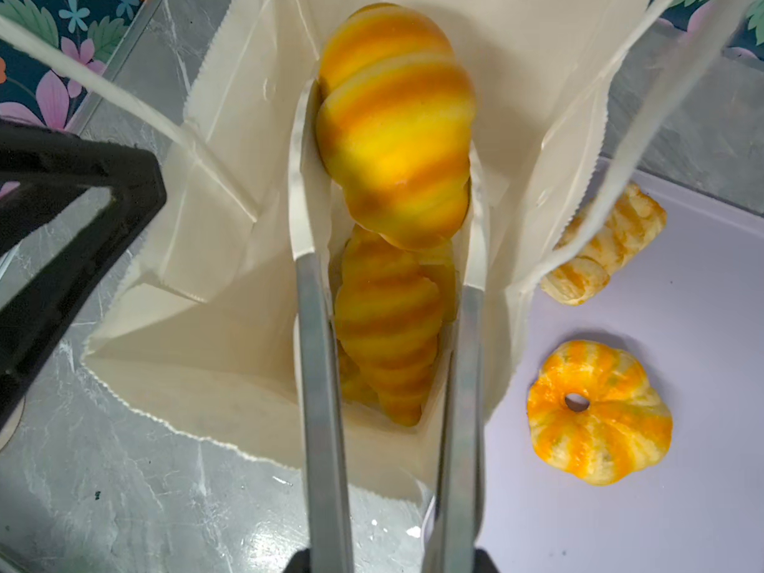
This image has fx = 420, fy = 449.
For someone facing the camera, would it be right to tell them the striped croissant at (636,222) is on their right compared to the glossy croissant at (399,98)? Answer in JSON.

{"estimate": "no"}

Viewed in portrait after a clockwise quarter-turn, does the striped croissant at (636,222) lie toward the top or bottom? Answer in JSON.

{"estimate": "bottom"}

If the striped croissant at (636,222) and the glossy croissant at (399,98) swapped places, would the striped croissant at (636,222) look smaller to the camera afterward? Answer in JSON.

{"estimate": "no"}

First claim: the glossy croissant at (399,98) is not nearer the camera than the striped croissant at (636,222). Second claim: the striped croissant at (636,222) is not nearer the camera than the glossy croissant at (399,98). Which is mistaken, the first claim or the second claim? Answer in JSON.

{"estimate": "the first claim"}

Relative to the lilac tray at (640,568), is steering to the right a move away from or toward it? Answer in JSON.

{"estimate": "toward"}

